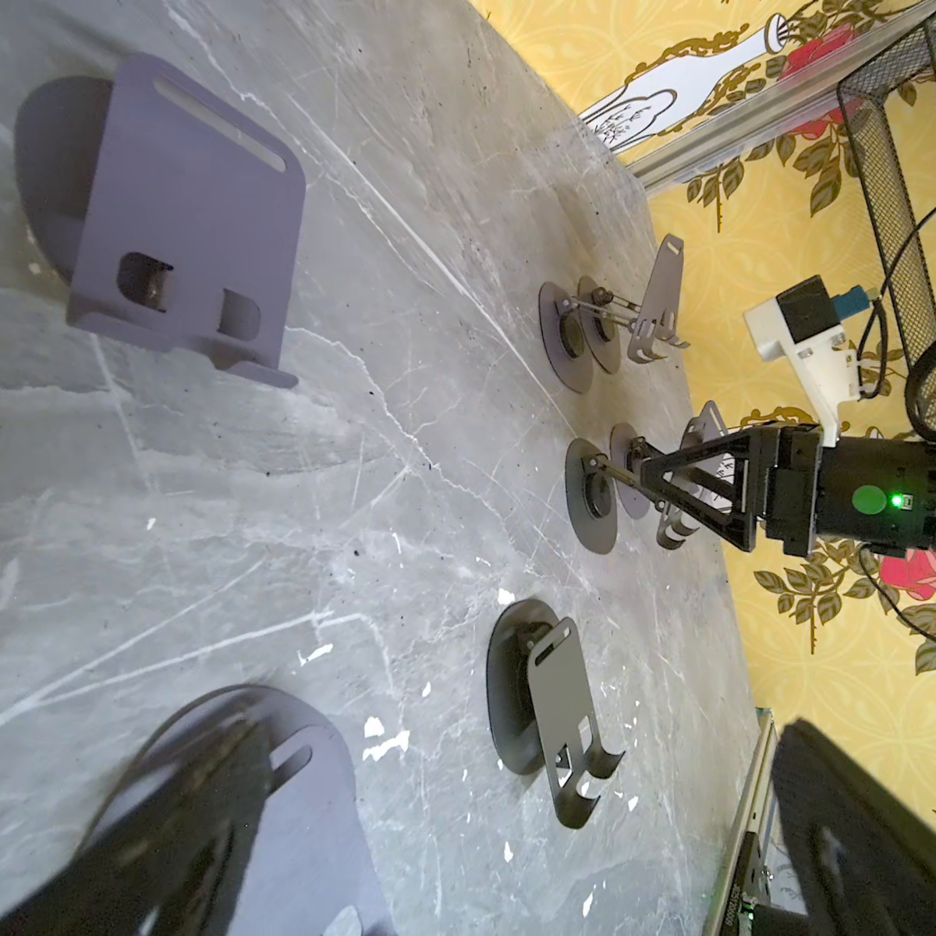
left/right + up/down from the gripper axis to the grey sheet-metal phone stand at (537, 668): Right 13 mm; down 124 mm.
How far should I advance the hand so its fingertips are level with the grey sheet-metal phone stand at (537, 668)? 130 mm.
